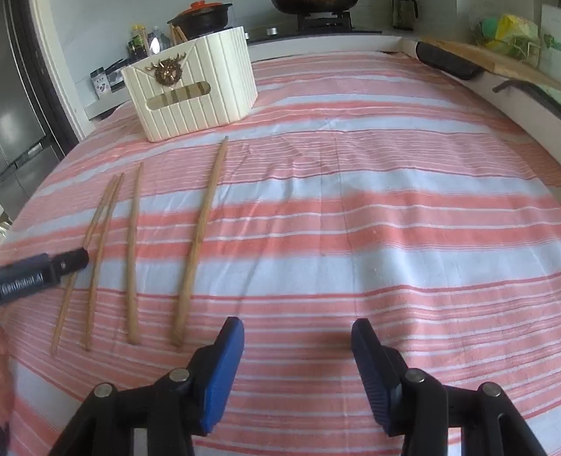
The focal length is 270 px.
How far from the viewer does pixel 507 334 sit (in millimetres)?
95

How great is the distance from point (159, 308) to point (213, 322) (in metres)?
0.04

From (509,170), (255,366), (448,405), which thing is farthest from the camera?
(509,170)

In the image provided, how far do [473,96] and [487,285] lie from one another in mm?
382

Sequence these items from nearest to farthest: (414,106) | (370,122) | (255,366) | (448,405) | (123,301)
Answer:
(448,405) < (255,366) < (123,301) < (370,122) < (414,106)

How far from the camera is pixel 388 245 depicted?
15.0 cm

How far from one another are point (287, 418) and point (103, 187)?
1.075ft

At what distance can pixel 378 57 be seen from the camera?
53.0cm

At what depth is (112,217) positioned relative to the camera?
0.764 feet

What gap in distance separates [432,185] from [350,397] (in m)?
0.16

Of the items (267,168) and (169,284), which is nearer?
(169,284)

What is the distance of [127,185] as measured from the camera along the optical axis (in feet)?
0.89

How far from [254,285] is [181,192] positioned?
0.13 meters

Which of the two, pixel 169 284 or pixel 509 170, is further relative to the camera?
pixel 509 170

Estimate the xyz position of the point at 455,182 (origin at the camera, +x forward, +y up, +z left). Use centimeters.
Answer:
(18.1, 4.0, -13.9)

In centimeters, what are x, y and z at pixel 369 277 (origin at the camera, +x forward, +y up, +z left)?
(13.9, -2.6, -4.8)

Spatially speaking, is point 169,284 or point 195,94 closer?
point 169,284

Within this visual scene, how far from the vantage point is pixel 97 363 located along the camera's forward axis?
0.12m

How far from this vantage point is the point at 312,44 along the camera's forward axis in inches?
23.37

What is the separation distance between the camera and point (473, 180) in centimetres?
18.0

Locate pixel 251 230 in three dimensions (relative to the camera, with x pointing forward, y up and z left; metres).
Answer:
(0.182, -0.002, 0.020)

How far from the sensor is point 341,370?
0.11 m
